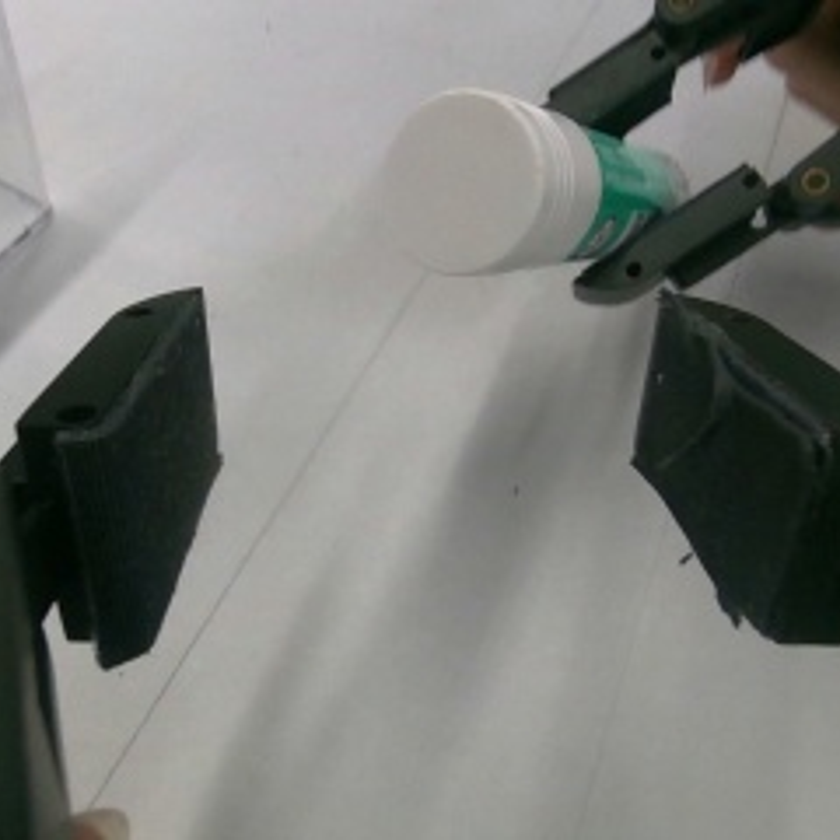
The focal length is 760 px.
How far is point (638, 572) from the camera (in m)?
0.196
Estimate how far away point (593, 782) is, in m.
0.167
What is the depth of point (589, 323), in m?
0.240
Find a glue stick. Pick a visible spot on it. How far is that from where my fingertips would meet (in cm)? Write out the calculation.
Where the fingertips would meet: at (411, 387), depth ≈ 10.8 cm
Glue stick: at (519, 190), depth ≈ 11.7 cm
Ahead = object depth - fingertip depth = 11.7 - 10.8 = 0.9 cm
Right of the fingertips ≈ 1.7 cm
Down from the fingertips ≈ -3.1 cm
Distance = sqrt(ahead^2 + right^2 + down^2) = sqrt(0.9^2 + 1.7^2 + (-3.1)^2) = 3.6 cm
